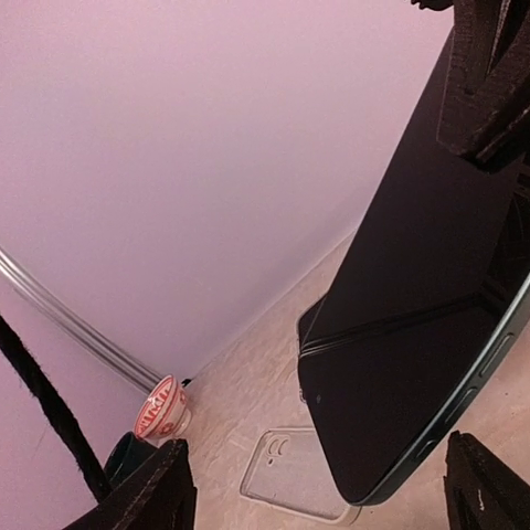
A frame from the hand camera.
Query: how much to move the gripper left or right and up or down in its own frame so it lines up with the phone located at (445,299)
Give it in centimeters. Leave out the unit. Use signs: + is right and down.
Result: [2.9, -4.3]
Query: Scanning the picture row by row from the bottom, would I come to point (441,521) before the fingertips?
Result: yes
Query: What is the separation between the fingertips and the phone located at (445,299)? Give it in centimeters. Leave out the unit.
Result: 5.2
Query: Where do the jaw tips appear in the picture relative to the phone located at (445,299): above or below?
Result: below
